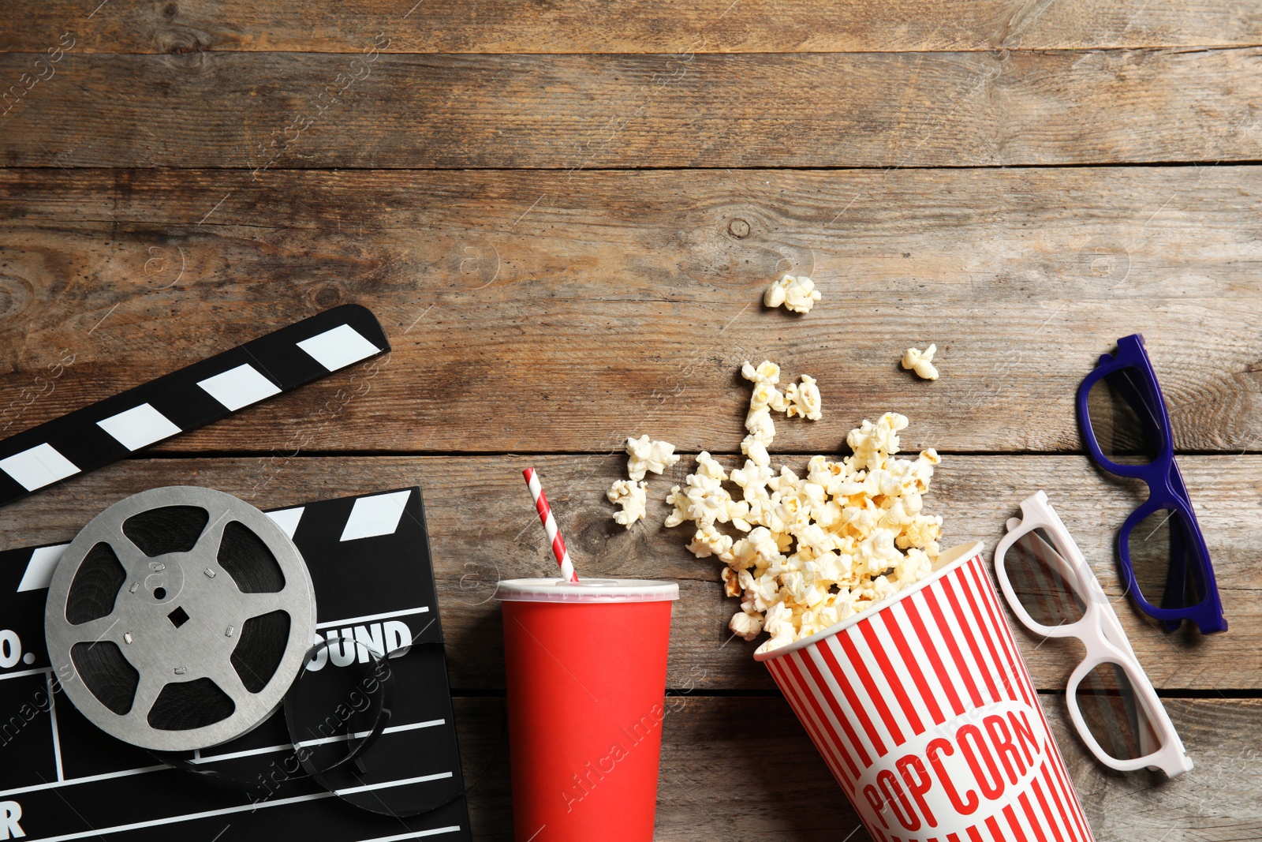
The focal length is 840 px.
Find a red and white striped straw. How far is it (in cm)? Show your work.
Pixel: (550, 526)
Edge pixels: (528, 469), (572, 581)
Span in pixels = √((572 - 528)² + (581 - 469)²) = 120 px
Actual span ≈ 5.4 cm
Depth = focal length · actual span / span in pixels = 840 · 5.4 / 120 = 37.8 cm
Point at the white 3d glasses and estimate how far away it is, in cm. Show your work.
Pixel: (1093, 623)
Edge pixels: (1022, 501), (1171, 776)
Span in pixels = √((1171 - 1022)² + (776 - 501)²) = 313 px
Actual span ≈ 15.7 cm
Depth = focal length · actual span / span in pixels = 840 · 15.7 / 313 = 42.1 cm
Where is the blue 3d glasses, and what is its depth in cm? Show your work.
Pixel: (1166, 507)
Edge pixels: (1108, 353), (1202, 631)
Span in pixels = √((1202 - 1108)² + (631 - 353)²) = 293 px
Actual span ≈ 15.0 cm
Depth = focal length · actual span / span in pixels = 840 · 15.0 / 293 = 43.0 cm
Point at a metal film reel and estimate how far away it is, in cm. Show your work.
Pixel: (178, 618)
Edge pixels: (62, 686), (296, 549)
Span in pixels = √((296 - 62)² + (686 - 549)²) = 271 px
Actual span ≈ 12.8 cm
Depth = focal length · actual span / span in pixels = 840 · 12.8 / 271 = 39.7 cm
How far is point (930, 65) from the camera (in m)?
0.450
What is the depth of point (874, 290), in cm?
44.3
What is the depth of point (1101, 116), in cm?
45.1
